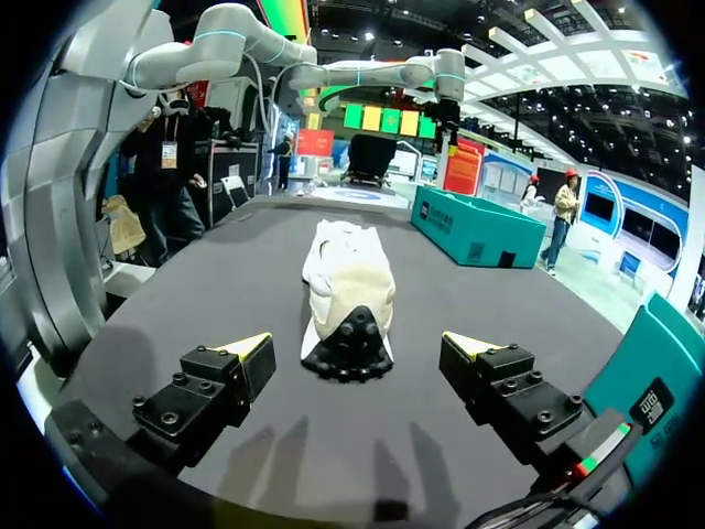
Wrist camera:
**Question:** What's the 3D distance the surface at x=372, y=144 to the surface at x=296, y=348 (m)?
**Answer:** Just about 6.577 m.

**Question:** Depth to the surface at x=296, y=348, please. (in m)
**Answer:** I'd say 0.232 m.

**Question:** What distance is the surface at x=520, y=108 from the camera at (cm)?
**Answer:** About 489.0 cm.

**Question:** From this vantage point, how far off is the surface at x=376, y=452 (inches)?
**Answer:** Approximately 5.2 in.

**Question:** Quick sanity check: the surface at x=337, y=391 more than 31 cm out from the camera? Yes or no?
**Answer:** no

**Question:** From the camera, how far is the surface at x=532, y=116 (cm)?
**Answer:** 485.4 cm, roughly.

